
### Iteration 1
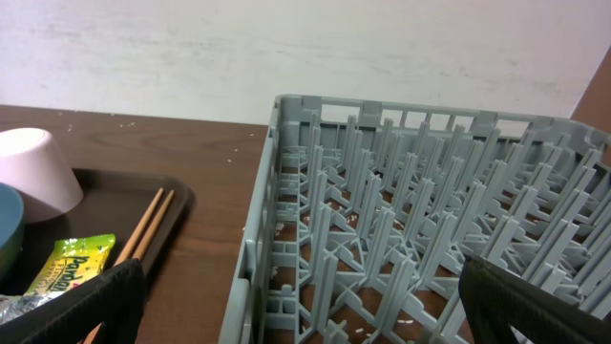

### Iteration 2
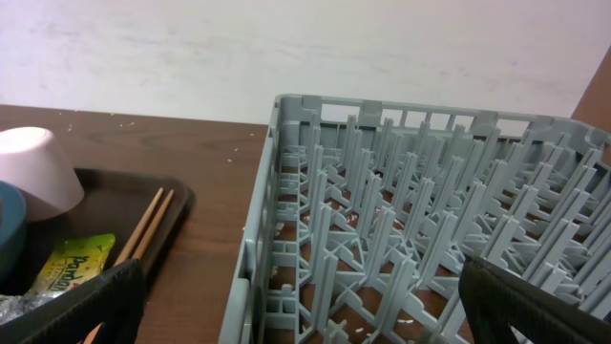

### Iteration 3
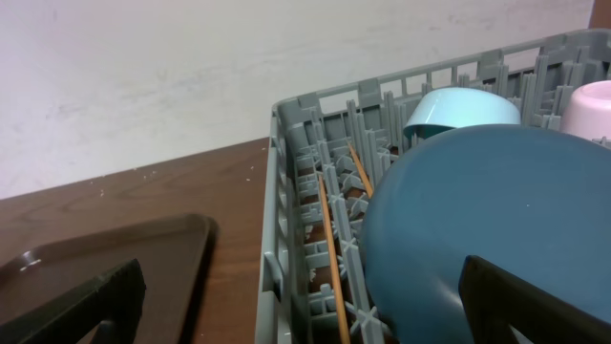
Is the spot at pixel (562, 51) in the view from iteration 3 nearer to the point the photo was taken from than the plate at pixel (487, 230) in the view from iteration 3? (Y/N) N
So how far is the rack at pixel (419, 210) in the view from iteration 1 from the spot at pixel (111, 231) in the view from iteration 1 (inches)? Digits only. 13.0
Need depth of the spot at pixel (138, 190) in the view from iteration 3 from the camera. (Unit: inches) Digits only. 21.6
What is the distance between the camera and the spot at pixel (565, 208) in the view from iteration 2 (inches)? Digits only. 12.2
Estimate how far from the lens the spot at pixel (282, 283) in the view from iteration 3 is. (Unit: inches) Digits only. 8.1
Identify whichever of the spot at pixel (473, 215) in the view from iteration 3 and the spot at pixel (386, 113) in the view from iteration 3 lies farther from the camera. spot at pixel (386, 113) in the view from iteration 3
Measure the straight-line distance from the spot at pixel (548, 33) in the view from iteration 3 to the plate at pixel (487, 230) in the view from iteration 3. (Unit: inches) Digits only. 22.3
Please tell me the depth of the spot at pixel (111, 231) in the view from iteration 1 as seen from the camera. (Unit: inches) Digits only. 12.9
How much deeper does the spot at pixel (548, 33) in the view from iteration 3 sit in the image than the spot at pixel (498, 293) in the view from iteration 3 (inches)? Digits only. 18.2
